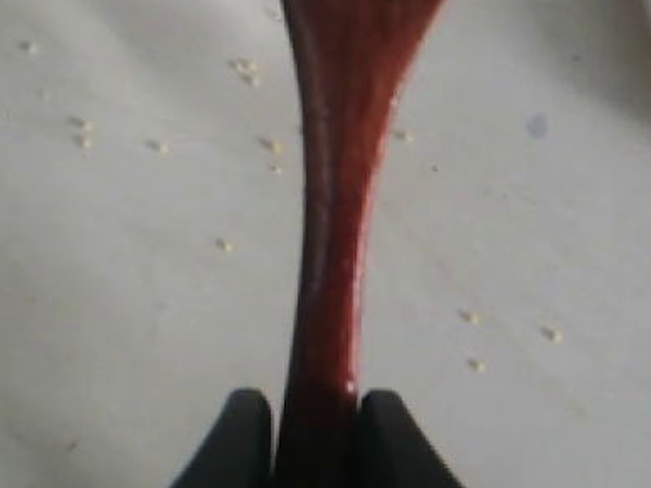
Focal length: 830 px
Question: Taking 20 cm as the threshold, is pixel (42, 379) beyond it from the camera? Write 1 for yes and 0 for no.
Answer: 0

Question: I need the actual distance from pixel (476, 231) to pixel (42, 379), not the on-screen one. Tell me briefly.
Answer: The actual distance between pixel (476, 231) and pixel (42, 379) is close to 8.5 cm.

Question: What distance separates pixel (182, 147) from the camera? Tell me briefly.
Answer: The range from the camera to pixel (182, 147) is 15.9 cm.

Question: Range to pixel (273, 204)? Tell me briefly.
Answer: The camera is separated from pixel (273, 204) by 15.8 cm.

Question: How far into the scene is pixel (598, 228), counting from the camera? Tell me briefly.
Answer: Pixel (598, 228) appears at a camera distance of 16.1 cm.

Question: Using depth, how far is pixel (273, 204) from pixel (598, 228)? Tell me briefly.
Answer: Taking depth into account, pixel (273, 204) and pixel (598, 228) are 6.3 cm apart.

